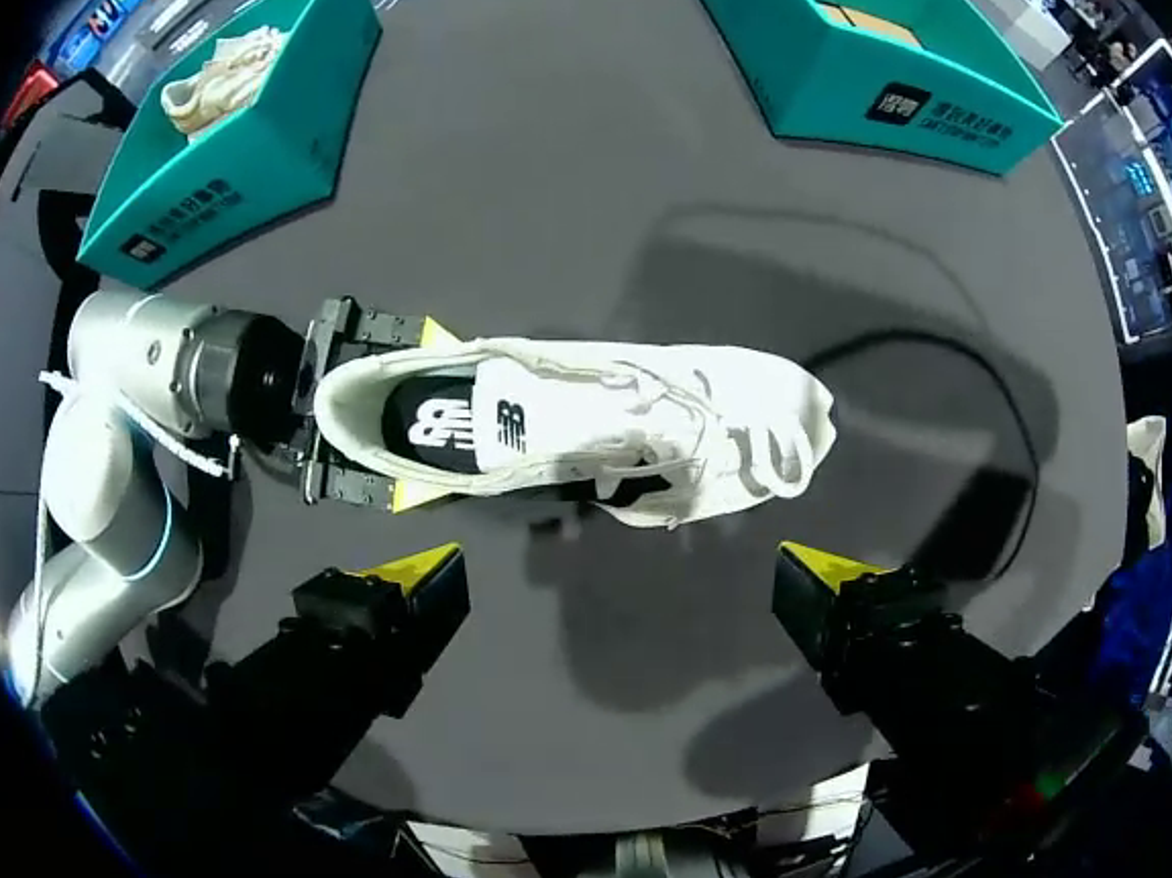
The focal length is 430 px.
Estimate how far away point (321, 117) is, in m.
0.26
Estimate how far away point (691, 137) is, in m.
0.32
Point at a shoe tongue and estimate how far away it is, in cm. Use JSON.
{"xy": [526, 416], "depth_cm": 18.8}
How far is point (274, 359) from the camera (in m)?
0.18
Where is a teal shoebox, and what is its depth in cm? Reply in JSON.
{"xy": [859, 70], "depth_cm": 22.4}
